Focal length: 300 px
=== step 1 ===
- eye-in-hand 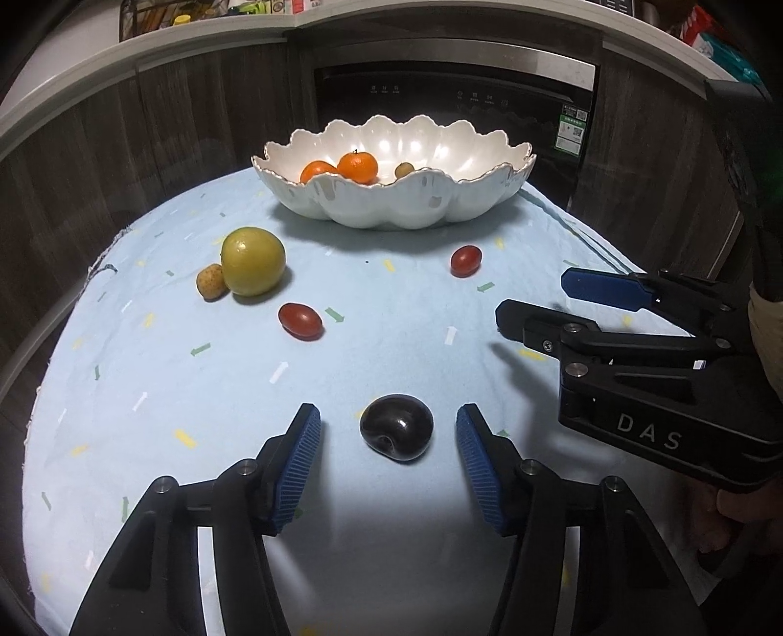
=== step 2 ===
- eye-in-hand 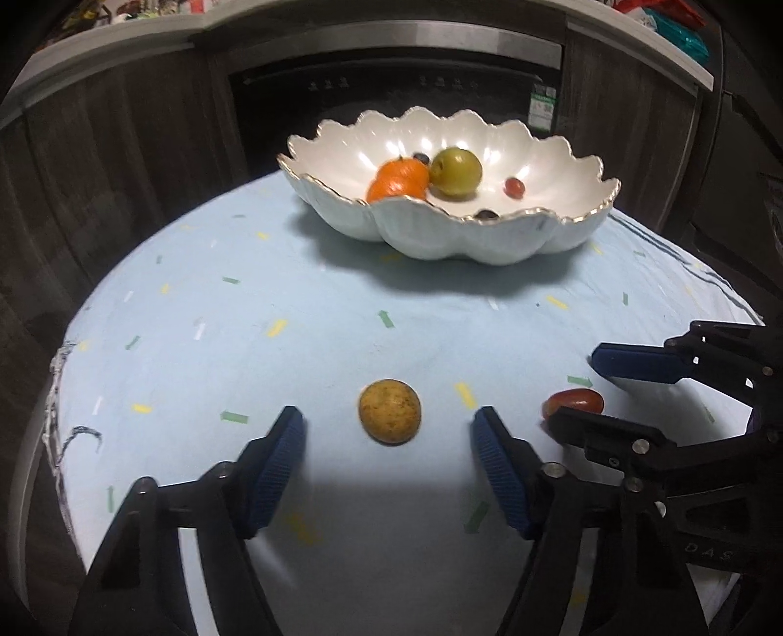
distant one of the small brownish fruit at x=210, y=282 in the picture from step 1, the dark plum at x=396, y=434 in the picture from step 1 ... the small brownish fruit
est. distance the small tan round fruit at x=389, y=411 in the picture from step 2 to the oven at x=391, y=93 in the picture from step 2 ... 503mm
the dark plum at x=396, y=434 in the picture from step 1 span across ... 29mm
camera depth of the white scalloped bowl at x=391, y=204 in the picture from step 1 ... 191mm
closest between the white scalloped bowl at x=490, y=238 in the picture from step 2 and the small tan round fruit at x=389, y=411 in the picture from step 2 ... the small tan round fruit
